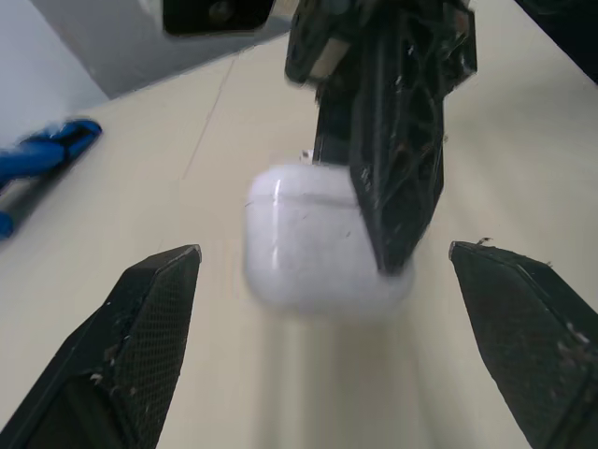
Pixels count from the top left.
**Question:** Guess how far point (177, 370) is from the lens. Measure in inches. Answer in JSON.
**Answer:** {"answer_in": 3.2}

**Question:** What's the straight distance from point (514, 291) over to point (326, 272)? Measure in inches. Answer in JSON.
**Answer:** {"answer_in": 1.6}

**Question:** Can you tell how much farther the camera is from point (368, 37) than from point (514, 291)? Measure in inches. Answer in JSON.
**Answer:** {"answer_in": 1.3}

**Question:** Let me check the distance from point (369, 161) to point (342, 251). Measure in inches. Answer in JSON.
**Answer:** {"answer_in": 1.0}

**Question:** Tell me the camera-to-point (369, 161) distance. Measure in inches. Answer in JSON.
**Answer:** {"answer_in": 3.9}

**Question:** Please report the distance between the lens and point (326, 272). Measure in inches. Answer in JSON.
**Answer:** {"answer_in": 3.7}

